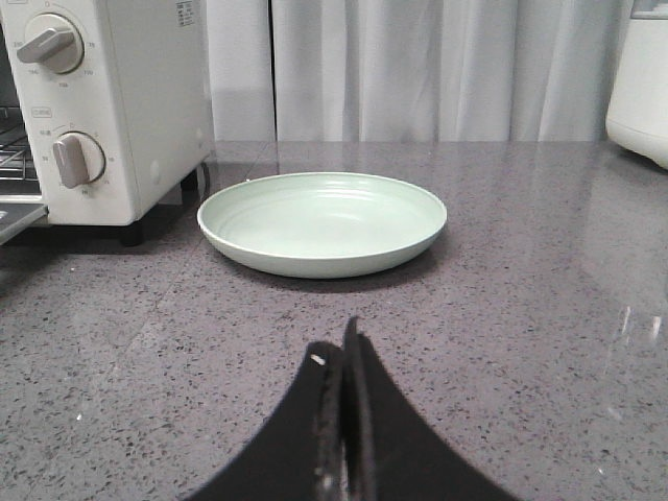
Which is the more faraway one, point (407, 280) or point (245, 49)? Answer: point (245, 49)
Which is nearest the camera out of point (480, 48) and point (203, 313)? Answer: point (203, 313)
What's the spatial distance between point (426, 25) and point (426, 180), in cm? Answer: 24
What's the camera's distance to point (426, 25), in cm? Answer: 69
Where along the depth axis is point (228, 475), counting from the camera, in cm? Answer: 7
How far from the camera would you say point (426, 180) is, in cm? Answer: 58
